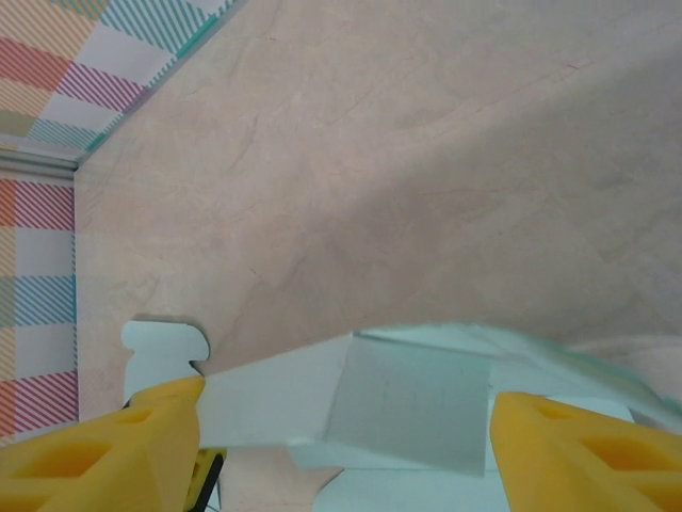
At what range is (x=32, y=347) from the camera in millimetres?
718

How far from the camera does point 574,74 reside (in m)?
0.202

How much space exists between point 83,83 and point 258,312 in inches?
16.97

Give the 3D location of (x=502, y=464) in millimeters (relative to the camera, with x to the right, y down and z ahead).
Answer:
(35, 44, 88)

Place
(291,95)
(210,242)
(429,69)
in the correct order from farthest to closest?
(210,242)
(291,95)
(429,69)

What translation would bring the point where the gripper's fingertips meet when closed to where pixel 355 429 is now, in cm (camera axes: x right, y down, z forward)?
(0.4, 1.5, 3.0)

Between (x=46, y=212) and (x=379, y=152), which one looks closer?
(x=379, y=152)

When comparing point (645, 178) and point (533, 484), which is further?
point (645, 178)

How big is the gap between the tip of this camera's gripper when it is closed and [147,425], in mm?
40

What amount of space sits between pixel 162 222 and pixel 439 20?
1.249 feet

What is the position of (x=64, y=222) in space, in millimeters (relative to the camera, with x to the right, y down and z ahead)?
(-516, -67, 789)

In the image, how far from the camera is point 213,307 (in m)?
0.417

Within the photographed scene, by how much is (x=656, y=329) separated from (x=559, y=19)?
15.4 centimetres

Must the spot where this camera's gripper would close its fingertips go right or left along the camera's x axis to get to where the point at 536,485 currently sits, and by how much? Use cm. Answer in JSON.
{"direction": "right", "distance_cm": 3.4}

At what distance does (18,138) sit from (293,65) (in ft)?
1.941

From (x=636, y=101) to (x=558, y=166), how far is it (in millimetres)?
40

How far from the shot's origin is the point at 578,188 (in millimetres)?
200

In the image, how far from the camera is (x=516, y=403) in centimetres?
8.2

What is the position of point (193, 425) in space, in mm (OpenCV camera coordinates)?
(-31, 37, 92)

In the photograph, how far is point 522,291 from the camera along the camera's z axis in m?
0.216

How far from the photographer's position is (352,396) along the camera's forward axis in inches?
5.07

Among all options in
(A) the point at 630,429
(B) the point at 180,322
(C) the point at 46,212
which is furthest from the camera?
(C) the point at 46,212

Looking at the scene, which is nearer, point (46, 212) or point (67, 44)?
point (67, 44)

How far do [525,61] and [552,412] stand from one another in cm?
20.1

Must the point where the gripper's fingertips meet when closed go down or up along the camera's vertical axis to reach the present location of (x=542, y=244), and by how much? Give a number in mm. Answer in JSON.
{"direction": "up", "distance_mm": 41}

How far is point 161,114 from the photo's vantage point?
0.511m

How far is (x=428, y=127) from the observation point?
0.257 metres
